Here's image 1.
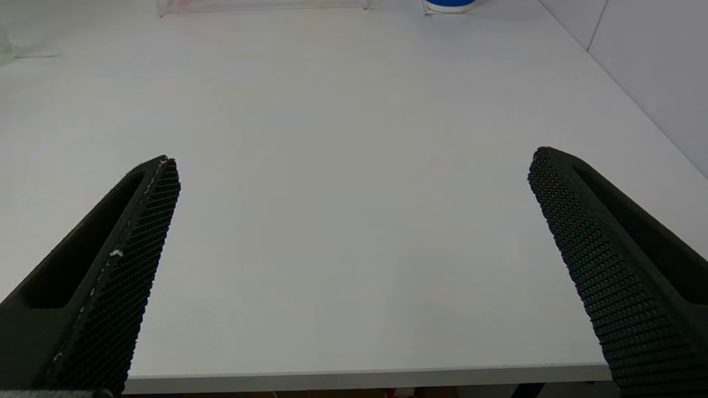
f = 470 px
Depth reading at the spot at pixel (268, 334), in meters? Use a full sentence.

Judging by eye, the spot at pixel (268, 334) is 0.229 metres from the camera.

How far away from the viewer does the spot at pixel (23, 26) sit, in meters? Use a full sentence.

The z-distance from the camera to the spot at pixel (23, 26) is 0.474 metres.

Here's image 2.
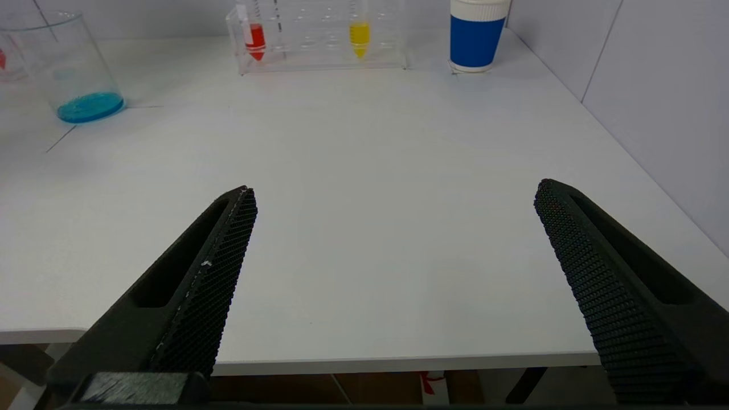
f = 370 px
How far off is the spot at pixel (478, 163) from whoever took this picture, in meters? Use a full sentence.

The picture puts the spot at pixel (478, 163) at a depth of 0.349 metres.

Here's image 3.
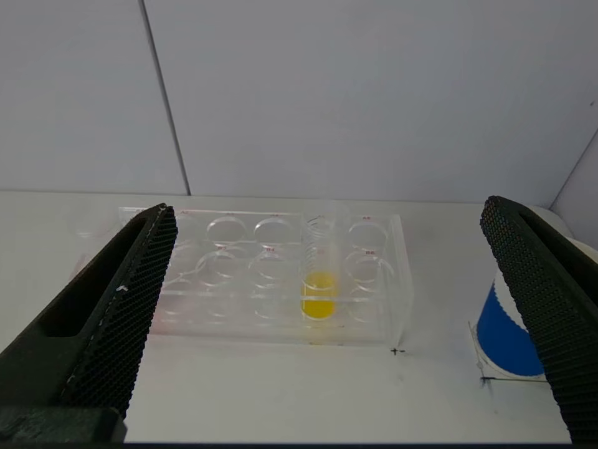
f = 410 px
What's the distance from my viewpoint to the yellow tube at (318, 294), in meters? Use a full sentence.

Judging by eye, the yellow tube at (318, 294) is 0.287 metres from the camera.

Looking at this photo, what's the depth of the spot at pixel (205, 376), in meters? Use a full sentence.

In this image, the depth of the spot at pixel (205, 376) is roughly 0.303 metres.

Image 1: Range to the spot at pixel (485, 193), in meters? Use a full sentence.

In camera coordinates, the spot at pixel (485, 193) has a depth of 0.305 metres.

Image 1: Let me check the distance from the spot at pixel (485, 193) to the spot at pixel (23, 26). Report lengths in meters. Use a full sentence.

Measured in 3D, the distance from the spot at pixel (485, 193) to the spot at pixel (23, 26) is 0.510 metres.

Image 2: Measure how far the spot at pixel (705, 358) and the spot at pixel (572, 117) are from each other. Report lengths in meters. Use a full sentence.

The distance from the spot at pixel (705, 358) to the spot at pixel (572, 117) is 0.404 metres.

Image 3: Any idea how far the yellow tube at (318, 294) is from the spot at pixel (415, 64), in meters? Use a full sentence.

The direct distance between the yellow tube at (318, 294) and the spot at pixel (415, 64) works out to 0.208 metres.

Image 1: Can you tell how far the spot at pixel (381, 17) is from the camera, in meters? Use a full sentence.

The spot at pixel (381, 17) is at a depth of 0.495 metres.

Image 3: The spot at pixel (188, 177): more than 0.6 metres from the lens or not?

no

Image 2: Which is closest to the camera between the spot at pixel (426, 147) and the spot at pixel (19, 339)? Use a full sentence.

Weighing the spot at pixel (426, 147) against the spot at pixel (19, 339) for camera distance, the nearer is the spot at pixel (19, 339).

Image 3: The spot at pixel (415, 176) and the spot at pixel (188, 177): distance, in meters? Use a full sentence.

distance from the spot at pixel (415, 176) to the spot at pixel (188, 177) is roughly 0.239 metres

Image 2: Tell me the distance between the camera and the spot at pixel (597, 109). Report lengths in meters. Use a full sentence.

The depth of the spot at pixel (597, 109) is 0.402 metres.

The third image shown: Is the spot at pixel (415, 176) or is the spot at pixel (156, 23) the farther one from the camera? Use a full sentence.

Measured from the camera, the farther of the spot at pixel (415, 176) and the spot at pixel (156, 23) is the spot at pixel (415, 176).

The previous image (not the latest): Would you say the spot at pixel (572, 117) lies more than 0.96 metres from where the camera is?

no

